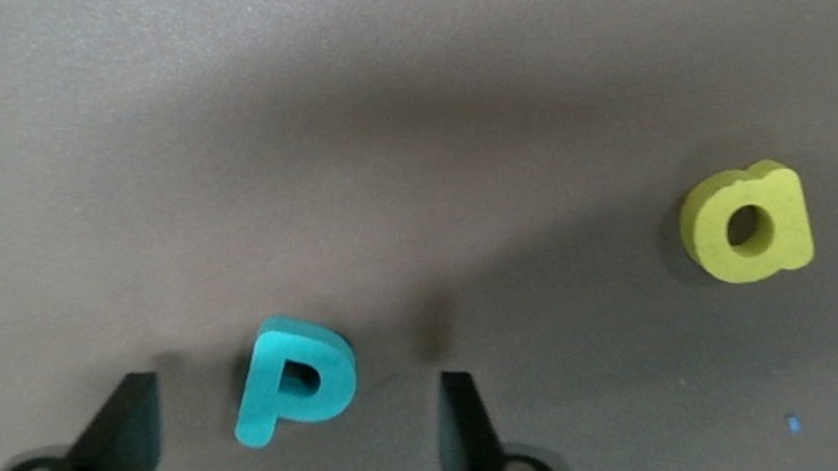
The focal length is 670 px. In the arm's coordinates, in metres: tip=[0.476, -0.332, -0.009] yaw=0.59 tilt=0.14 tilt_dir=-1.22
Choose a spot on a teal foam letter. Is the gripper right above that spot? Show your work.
Teal foam letter: pixel (297, 378)
Spot straight below the gripper: (297, 401)
Offset right in the image ≈ 0.001 m
Offset up in the image ≈ 0.009 m
Image right, in the arm's axes = (cos(yaw), sin(yaw)) = (cos(0.59), sin(0.59)) = (0.831, 0.556)
Image up, in the arm's axes = (-sin(yaw), cos(yaw)) = (-0.556, 0.831)
Move = offset right × image right + offset up × image up = 0.001 × (0.831, 0.556) + 0.009 × (-0.556, 0.831) = (-0.004, 0.008) m
New position = tip + move = (0.476, -0.332) + (-0.004, 0.008) = (0.472, -0.324) m
Length of the move = √((-0.004)² + 0.008²) = 0.009 m
Lined up (within 0.02 m)? 0.009 < 0.02, so yes
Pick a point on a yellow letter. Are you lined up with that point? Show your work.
Yellow letter: pixel (749, 223)
Spot straight below the gripper: (297, 401)
Offset right in the image ≈ 0.105 m
Offset up in the image ≈ 0.045 m
Image right, in the arm's axes = (cos(yaw), sin(yaw)) = (cos(0.59), sin(0.59)) = (0.831, 0.556)
Image up, in the arm's axes = (-sin(yaw), cos(yaw)) = (-0.556, 0.831)
Move = offset right × image right + offset up × image up = 0.105 × (0.831, 0.556) + 0.045 × (-0.556, 0.831) = (0.062, 0.096) m
New position = tip + move = (0.476, -0.332) + (0.062, 0.096) = (0.538, -0.236) m
Length of the move = √(0.062² + 0.096²) = 0.114 m
Lined up (within 0.02 m)? 0.114 ≥ 0.02, so no
